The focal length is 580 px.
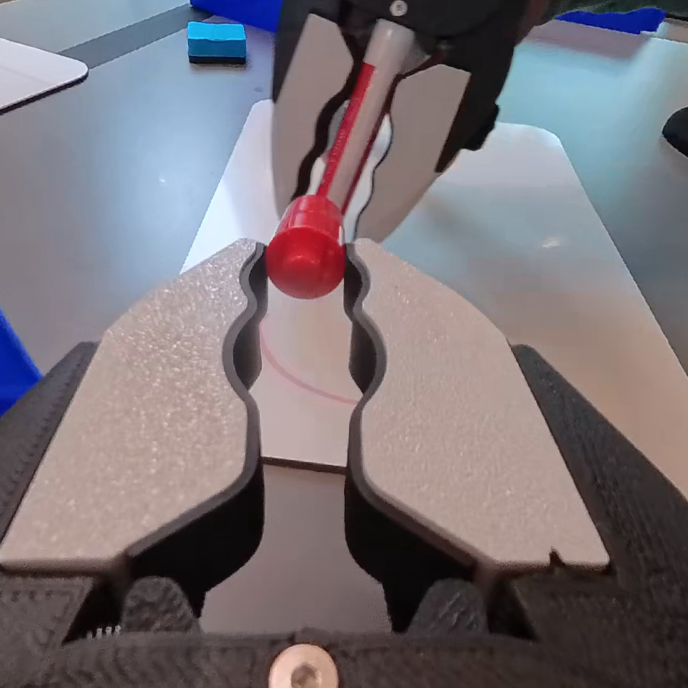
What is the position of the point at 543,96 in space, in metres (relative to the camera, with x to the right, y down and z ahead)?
(0.173, -0.219, 0.497)

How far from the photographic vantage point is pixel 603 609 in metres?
0.064

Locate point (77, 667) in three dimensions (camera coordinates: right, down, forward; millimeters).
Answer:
(-23, 28, 52)

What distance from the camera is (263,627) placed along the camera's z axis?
172 millimetres

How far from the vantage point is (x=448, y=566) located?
69 mm

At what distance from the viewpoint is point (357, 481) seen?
0.075m

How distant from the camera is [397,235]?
319mm

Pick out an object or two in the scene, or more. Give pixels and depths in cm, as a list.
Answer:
- whiteboard (551, 313): 28.6 cm
- red dry-erase marker (356, 119): 24.0 cm
- blue eraser (216, 42): 46.7 cm

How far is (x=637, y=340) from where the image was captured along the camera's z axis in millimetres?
278

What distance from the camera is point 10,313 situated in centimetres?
24.4

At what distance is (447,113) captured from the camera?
230mm
